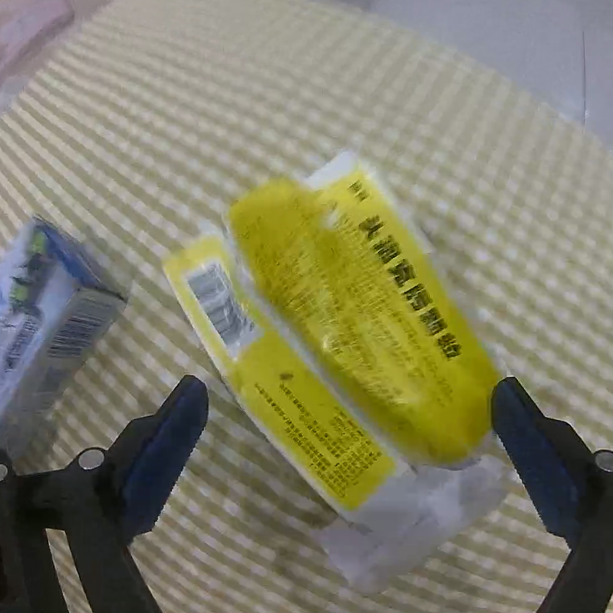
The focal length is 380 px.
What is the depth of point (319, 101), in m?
0.16
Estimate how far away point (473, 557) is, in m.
0.11
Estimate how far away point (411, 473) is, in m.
0.11
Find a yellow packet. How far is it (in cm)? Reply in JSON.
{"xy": [329, 249], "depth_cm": 10.9}
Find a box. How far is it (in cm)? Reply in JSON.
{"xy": [47, 302], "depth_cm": 9.6}
